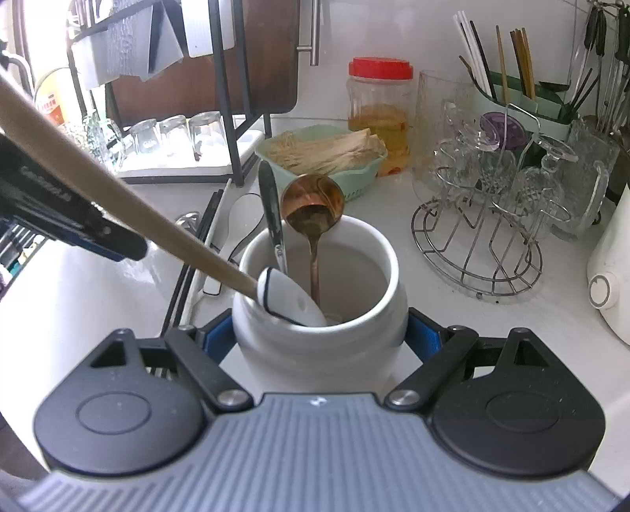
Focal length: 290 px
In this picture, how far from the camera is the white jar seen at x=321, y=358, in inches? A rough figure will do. 3 inches
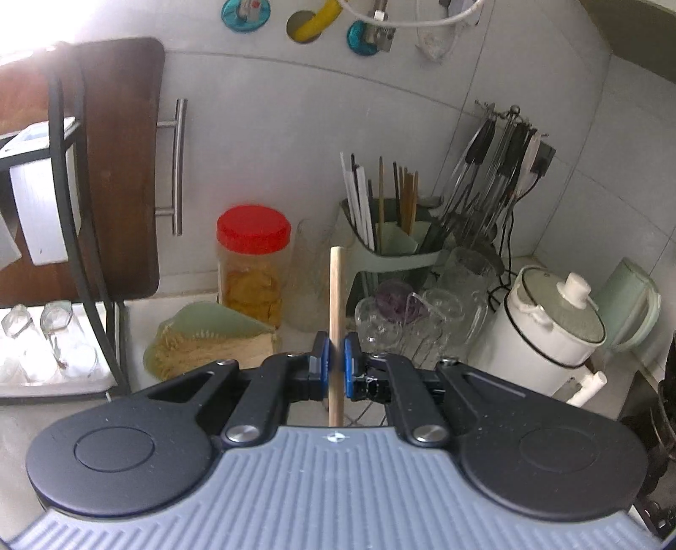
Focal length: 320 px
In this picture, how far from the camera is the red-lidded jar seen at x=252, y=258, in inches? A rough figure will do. 14 inches
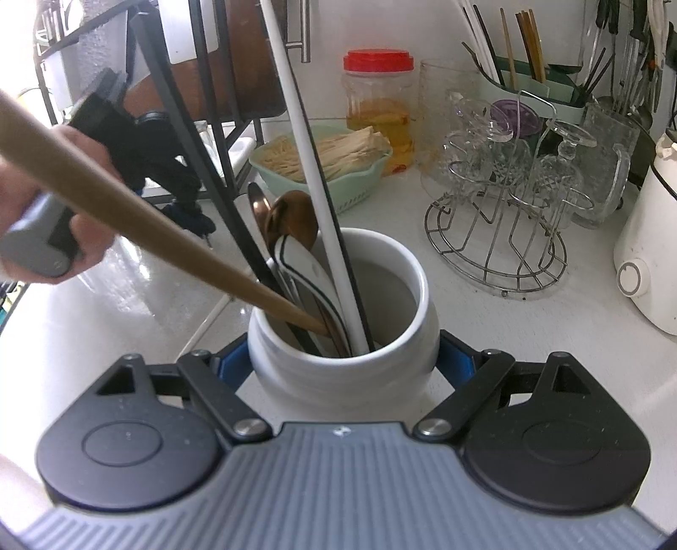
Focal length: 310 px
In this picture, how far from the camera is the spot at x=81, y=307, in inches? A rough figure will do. 11 inches
